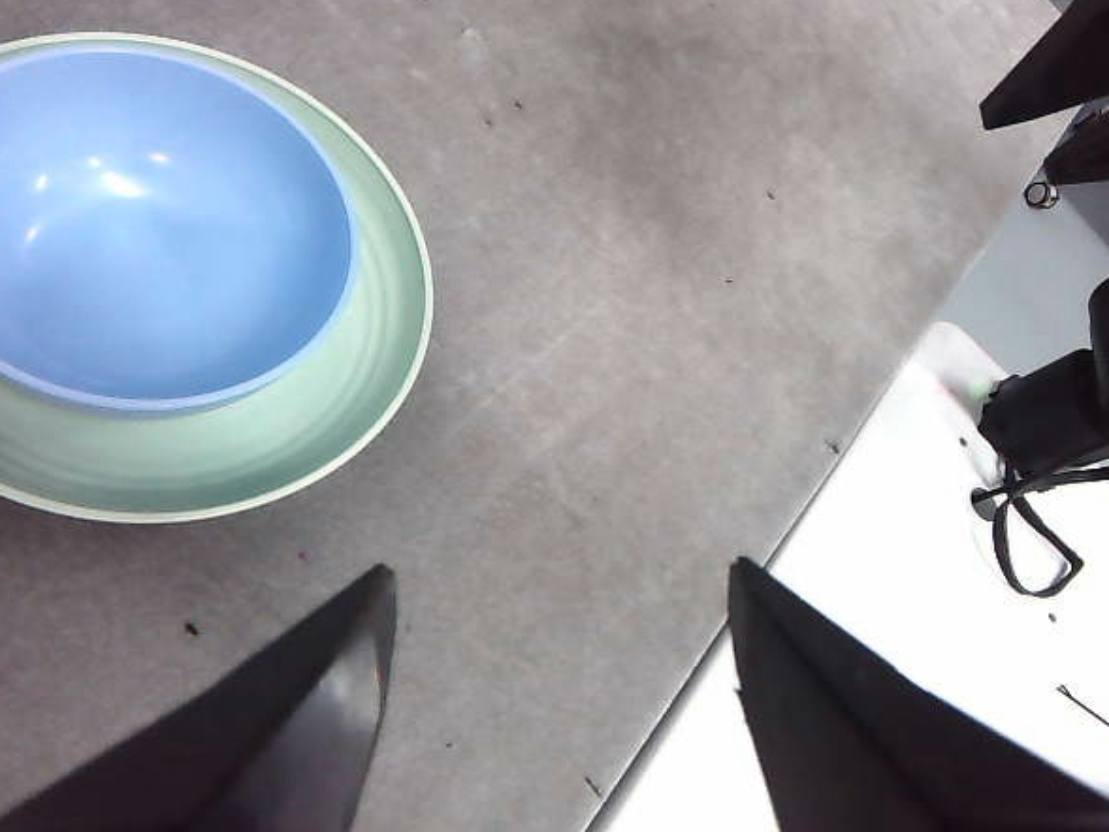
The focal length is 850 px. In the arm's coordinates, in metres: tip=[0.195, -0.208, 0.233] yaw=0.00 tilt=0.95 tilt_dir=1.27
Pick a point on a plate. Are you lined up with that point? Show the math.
Plate: pixel (371, 362)
Going straight down, the gripper lands at: (332, 760)
Offset right in the picture: about -0.011 m, after correcting for the viewing angle (in raw pixels, the point is right of the landing spot)
Offset up in the picture: about 0.132 m
Picture right, in the arm's axes = (cos(yaw), sin(yaw)) = (cos(0.00), sin(0.00)) = (1.000, 0.000)
Picture up, in the arm's axes = (-sin(yaw), cos(yaw)) = (0.000, 1.000)
Move = offset right * picture right + offset up * picture up = -0.011 * (1.000, 0.000) + 0.132 * (0.000, 1.000) = (-0.011, 0.132) m
Target = tip + move = (0.195, -0.208) + (-0.011, 0.132) = (0.184, -0.076) m
Length of the move = sqrt((-0.011)^2 + 0.132^2) = 0.132 m
Lined up (within 0.02 m)? 0.132 >= 0.02, so no
